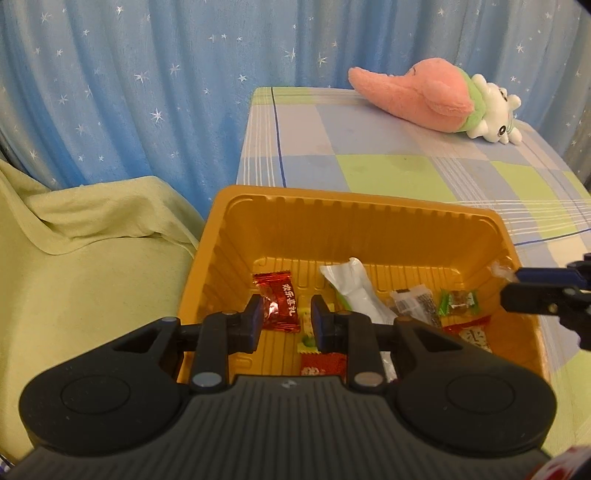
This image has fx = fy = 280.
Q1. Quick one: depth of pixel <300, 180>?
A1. 0.326 m

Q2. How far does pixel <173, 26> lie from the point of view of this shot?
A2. 0.424 m

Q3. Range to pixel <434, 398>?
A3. 0.048 m

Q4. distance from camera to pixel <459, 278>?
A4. 0.243 m

